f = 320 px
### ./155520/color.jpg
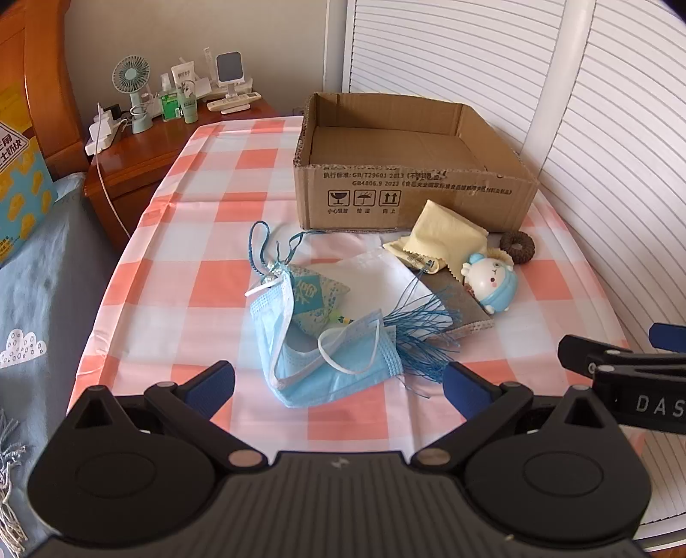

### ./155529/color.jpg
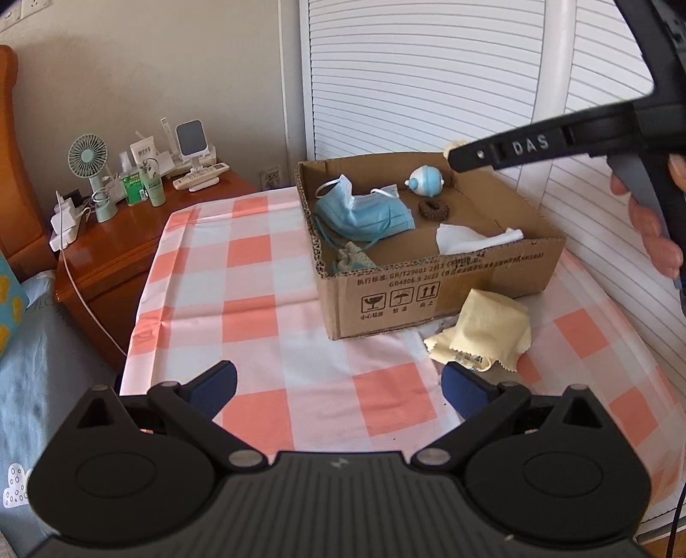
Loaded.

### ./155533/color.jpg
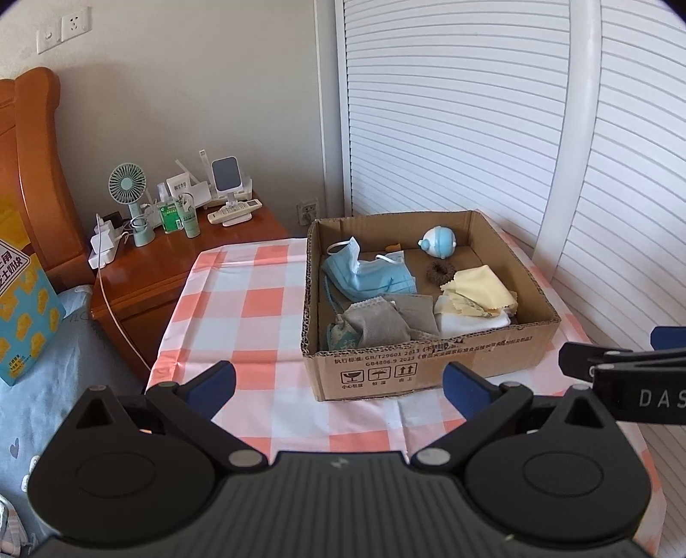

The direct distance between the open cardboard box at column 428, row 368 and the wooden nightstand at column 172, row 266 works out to 0.565 metres.
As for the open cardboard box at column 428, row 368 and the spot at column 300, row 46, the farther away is the spot at column 300, row 46.
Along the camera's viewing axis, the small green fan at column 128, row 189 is 0.628 metres out.
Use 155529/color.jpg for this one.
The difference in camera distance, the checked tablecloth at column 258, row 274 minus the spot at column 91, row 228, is -0.218 metres.
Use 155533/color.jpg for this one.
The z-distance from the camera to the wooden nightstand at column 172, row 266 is 0.615 metres.
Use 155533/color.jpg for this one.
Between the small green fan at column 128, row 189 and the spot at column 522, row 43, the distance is 0.879 metres.
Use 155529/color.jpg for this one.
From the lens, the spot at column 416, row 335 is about 0.287 metres away.
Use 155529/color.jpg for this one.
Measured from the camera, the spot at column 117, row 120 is 0.632 metres away.
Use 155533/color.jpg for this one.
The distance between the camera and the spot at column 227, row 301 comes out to 0.435 metres.
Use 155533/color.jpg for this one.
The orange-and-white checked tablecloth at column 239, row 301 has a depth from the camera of 0.435 metres.
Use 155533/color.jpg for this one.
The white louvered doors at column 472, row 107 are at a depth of 0.512 metres.
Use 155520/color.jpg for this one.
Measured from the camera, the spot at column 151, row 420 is 0.079 metres away.
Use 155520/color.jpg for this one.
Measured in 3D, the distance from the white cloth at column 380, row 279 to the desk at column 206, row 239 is 0.187 metres.
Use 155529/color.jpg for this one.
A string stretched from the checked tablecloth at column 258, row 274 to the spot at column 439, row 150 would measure 0.499 metres.
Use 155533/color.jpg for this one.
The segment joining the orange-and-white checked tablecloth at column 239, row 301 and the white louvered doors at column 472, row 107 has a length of 0.550 metres.
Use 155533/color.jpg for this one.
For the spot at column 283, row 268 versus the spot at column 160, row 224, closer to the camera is the spot at column 283, row 268.
